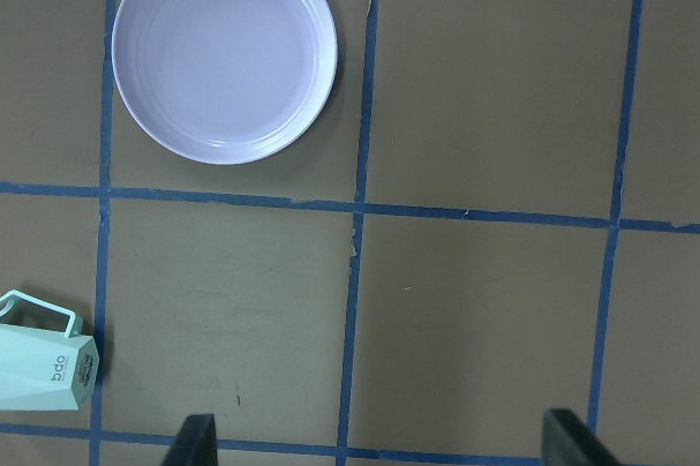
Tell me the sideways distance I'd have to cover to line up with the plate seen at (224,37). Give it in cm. left by 12
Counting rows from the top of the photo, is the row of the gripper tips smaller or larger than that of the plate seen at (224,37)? larger
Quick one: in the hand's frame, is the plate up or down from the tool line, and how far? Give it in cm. up by 20
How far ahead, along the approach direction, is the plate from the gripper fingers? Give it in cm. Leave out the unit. 36
